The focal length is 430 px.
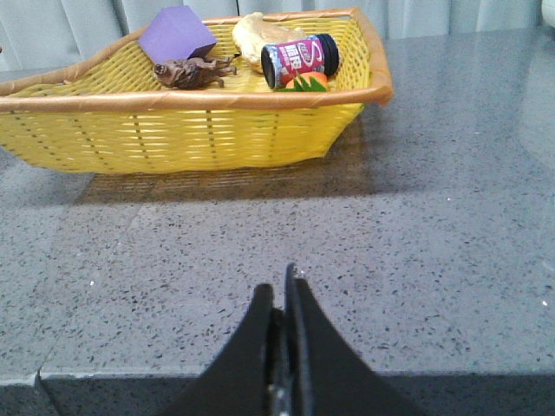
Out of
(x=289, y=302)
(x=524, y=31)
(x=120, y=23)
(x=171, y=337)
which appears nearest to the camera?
(x=289, y=302)

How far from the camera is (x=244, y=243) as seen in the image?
0.846 feet

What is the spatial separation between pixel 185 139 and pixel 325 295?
5.43 inches

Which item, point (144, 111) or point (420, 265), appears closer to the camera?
point (420, 265)

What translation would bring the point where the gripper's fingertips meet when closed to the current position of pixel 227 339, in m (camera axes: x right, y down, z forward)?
(-0.024, 0.033, 0.079)

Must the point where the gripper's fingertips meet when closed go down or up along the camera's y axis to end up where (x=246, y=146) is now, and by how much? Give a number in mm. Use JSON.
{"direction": "up", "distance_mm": 67}

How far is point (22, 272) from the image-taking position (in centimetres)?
25.3

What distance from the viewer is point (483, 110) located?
404mm

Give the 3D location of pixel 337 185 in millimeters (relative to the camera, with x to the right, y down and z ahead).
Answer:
(46, -9, 308)

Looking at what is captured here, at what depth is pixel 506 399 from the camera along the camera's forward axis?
0.577ft

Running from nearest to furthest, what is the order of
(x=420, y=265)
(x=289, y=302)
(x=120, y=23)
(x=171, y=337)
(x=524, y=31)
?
(x=289, y=302) < (x=171, y=337) < (x=420, y=265) < (x=524, y=31) < (x=120, y=23)

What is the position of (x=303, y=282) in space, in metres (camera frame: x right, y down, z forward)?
(0.008, 0.023, 0.114)

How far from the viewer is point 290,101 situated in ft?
0.809

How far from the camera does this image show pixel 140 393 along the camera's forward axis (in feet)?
0.618

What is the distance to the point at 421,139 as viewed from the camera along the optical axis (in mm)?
360

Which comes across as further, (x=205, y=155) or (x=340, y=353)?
(x=205, y=155)

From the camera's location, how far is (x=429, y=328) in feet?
0.626

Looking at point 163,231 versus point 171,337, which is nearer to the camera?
point 171,337

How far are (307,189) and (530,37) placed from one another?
1.732 ft

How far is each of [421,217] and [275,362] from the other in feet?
0.659

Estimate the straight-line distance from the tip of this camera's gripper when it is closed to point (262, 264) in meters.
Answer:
0.123

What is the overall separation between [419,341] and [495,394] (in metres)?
0.035

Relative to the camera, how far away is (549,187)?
0.920 ft

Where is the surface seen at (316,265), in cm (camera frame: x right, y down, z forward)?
(2.3, 3.7, 23.4)

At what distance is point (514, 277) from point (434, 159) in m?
0.133

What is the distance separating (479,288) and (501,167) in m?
0.134

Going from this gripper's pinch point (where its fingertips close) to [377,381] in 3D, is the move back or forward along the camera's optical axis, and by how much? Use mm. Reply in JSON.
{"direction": "back", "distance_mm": 47}
